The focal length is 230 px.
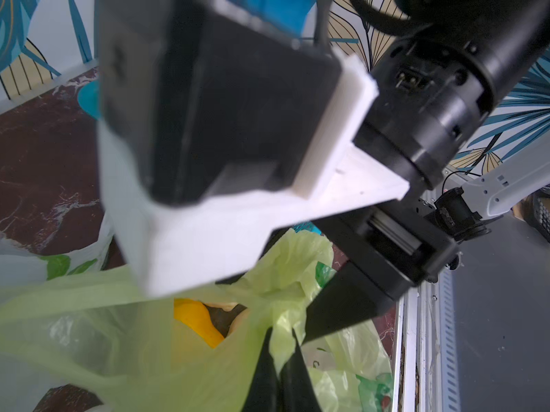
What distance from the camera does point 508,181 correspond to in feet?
1.117

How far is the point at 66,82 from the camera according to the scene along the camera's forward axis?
41.8cm

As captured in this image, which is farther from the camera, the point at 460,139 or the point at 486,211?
the point at 486,211

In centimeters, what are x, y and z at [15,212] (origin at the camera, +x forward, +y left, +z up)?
(30.5, 33.4, -0.7)

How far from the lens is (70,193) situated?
13.22 inches

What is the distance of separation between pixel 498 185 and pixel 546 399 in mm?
420

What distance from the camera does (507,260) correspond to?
585 mm

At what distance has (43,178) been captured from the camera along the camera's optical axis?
13.14 inches

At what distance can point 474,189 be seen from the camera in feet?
1.258

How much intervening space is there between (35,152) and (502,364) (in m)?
0.875

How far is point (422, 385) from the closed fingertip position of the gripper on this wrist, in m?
0.429

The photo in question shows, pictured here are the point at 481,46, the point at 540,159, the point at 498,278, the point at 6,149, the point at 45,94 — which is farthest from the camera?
the point at 498,278

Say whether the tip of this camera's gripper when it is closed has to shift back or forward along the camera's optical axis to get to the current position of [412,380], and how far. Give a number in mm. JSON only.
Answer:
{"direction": "forward", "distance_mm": 274}

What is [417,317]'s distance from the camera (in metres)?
0.426

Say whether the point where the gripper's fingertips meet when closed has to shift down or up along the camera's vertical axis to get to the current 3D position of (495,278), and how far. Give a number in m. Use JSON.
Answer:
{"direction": "down", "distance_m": 0.112}

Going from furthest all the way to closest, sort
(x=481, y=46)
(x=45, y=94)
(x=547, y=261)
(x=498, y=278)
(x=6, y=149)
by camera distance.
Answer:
(x=547, y=261), (x=498, y=278), (x=45, y=94), (x=6, y=149), (x=481, y=46)

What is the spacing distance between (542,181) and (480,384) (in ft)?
1.123

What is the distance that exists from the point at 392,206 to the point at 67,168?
443 mm

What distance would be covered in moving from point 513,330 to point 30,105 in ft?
3.255

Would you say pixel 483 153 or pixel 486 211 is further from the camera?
pixel 483 153

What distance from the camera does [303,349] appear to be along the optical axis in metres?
0.196

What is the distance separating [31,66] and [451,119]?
1.967ft

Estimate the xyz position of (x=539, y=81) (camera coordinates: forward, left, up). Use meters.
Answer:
(0.504, -0.594, 0.263)

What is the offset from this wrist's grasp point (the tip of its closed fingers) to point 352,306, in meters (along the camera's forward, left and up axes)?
(-0.001, -0.030, 0.011)

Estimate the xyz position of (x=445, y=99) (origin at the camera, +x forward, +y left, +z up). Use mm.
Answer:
(93, -70, 41)

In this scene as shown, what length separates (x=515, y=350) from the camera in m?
0.461

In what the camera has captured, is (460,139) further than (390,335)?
No
